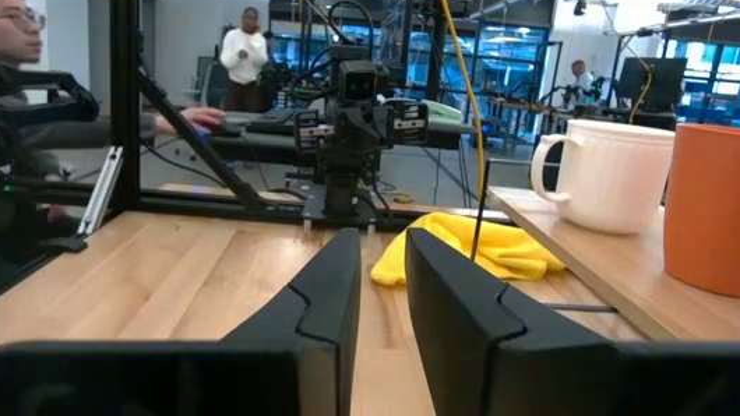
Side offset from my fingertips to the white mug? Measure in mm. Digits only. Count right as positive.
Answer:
+211
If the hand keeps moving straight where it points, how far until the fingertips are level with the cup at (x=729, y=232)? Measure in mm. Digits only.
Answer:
148
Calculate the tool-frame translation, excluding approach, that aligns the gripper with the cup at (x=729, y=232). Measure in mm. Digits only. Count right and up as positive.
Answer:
+223, -78
